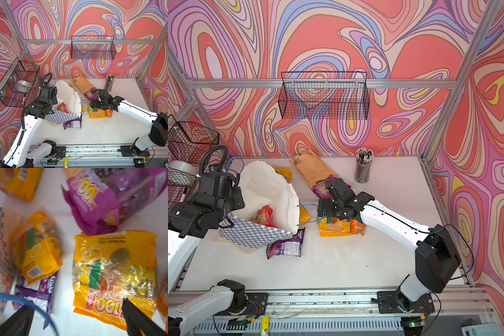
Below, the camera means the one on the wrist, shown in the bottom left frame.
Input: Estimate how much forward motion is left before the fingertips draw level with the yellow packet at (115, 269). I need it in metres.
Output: 0.073
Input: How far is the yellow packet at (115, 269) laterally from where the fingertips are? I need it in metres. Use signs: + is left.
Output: -0.070
